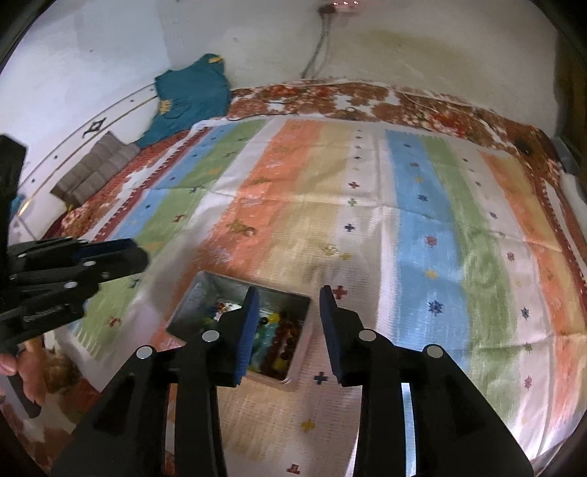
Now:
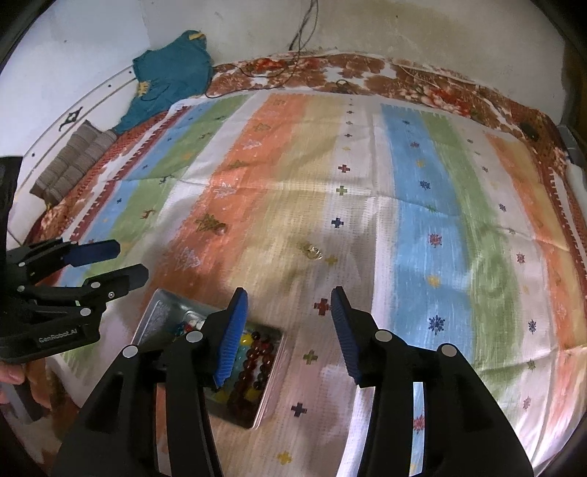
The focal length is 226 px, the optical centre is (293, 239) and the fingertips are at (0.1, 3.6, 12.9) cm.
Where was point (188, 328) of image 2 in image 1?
[222, 308]
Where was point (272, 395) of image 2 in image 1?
[297, 366]
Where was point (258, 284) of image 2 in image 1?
[284, 275]
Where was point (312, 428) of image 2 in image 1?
[333, 394]
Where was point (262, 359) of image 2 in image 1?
[289, 334]
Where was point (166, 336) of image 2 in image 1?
[197, 320]
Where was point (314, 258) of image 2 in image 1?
[331, 255]
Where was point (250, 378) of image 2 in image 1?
[277, 351]
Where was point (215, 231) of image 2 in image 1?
[244, 234]
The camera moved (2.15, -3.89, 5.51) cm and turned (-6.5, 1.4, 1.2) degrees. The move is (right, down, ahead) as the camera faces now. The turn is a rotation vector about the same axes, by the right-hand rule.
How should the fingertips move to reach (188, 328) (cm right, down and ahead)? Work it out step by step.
In image 1: (222, 308)
Lens distortion: too large to triangulate
Depth ≈ 22.6 cm
Right of the camera ≈ -12.1 cm
Down from the camera ≈ 10.2 cm
Offset = (right, down, depth) − fingertips = (-12.1, 10.2, 22.6) − (0.1, 3.6, 12.9) = (-12.2, 6.6, 9.7) cm
Would closing now pinch that exact spot? no
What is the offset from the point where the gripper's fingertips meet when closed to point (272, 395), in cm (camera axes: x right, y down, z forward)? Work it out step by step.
In image 1: (297, 366)
Lens distortion: too large to triangulate
Depth ≈ 16.9 cm
Right of the camera ≈ -1.8 cm
Down from the camera ≈ 14.1 cm
Offset = (right, down, depth) − fingertips = (-1.8, 14.1, 16.9) − (0.1, 3.6, 12.9) = (-1.9, 10.5, 4.0) cm
Would closing now pinch that exact spot? no
